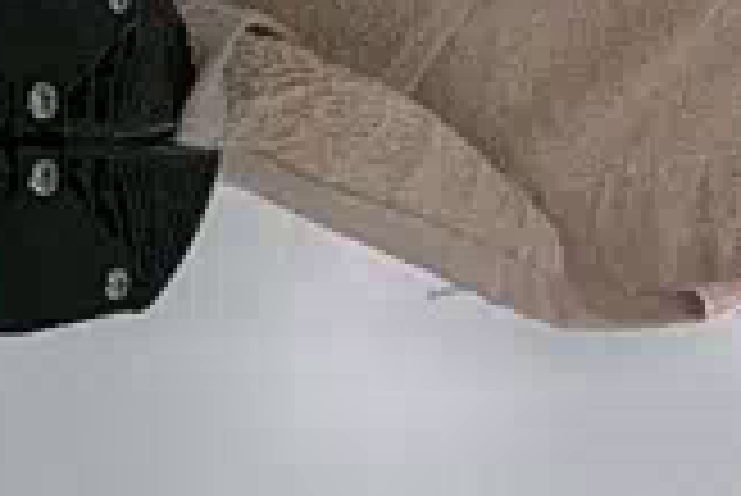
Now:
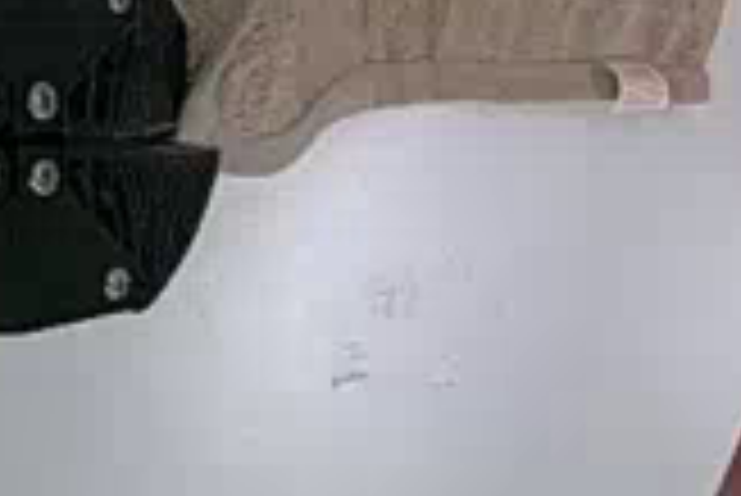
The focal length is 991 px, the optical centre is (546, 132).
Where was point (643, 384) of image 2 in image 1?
out of view
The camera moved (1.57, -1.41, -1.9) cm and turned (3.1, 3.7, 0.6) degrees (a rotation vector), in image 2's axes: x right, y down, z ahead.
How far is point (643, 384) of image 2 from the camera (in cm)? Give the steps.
In image 1: out of view, so can't triangulate
Depth by eye: about 50.4 cm
